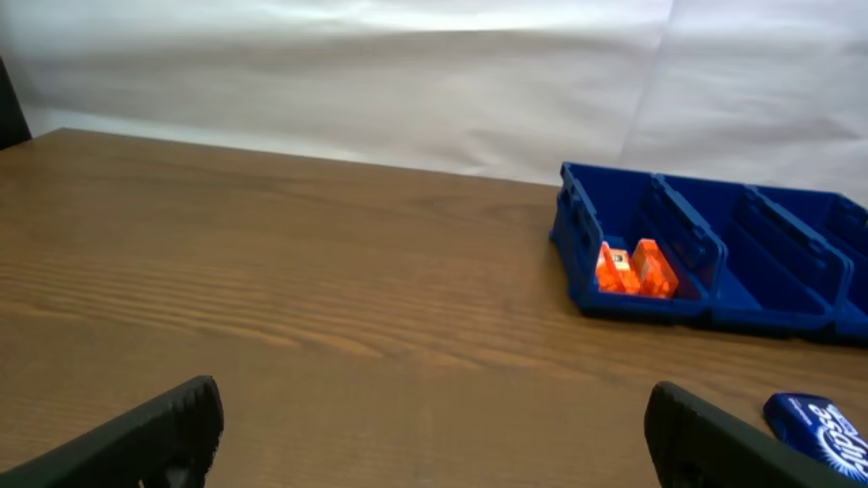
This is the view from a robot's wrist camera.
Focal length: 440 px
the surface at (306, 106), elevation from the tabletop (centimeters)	7
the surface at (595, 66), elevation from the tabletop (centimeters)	16
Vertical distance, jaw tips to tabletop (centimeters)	16
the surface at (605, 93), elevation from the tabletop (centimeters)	13
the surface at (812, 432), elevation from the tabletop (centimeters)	3
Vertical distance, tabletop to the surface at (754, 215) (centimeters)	6
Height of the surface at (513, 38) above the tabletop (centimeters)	18
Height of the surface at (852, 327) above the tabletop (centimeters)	3
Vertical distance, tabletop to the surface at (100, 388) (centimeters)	0
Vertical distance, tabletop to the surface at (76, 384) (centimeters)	0
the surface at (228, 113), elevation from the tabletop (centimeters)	5
